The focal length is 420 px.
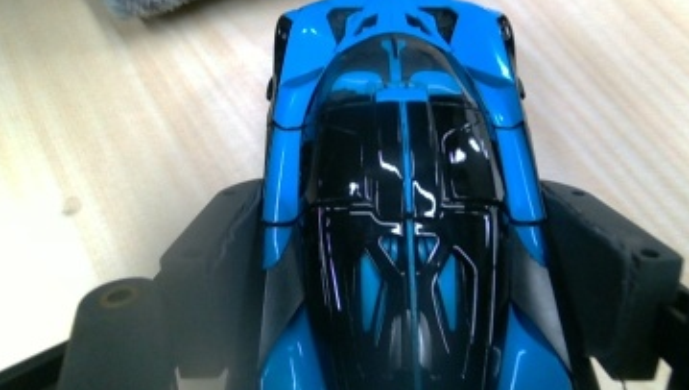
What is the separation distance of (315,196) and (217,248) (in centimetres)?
1.9

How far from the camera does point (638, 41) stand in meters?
0.137

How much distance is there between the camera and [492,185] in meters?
0.076

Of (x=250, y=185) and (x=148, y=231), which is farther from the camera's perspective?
(x=148, y=231)

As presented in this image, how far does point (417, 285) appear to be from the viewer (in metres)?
0.069

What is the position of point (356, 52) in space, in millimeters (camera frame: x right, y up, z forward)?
(3, 31, 89)

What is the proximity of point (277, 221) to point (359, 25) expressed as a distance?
5.0 cm

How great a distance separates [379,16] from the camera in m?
0.098

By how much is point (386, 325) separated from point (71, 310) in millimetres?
106

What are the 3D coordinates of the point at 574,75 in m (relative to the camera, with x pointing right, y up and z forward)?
(0.077, 0.040, 0.136)

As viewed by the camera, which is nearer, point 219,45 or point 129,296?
point 129,296

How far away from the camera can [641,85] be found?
13.3cm

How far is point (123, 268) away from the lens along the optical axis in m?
0.129

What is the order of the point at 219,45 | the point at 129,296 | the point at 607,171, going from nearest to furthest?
the point at 129,296 → the point at 607,171 → the point at 219,45

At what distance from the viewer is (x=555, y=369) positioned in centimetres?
7.0

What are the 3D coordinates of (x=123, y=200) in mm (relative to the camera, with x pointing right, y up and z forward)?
(-70, -2, 135)

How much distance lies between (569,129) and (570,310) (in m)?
0.076

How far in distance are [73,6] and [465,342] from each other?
17.8cm

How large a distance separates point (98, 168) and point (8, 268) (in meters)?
0.039

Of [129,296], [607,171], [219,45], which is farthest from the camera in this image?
[219,45]

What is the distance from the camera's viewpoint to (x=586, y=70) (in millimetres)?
136

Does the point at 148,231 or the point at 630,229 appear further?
the point at 148,231

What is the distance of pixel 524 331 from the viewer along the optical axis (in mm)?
72
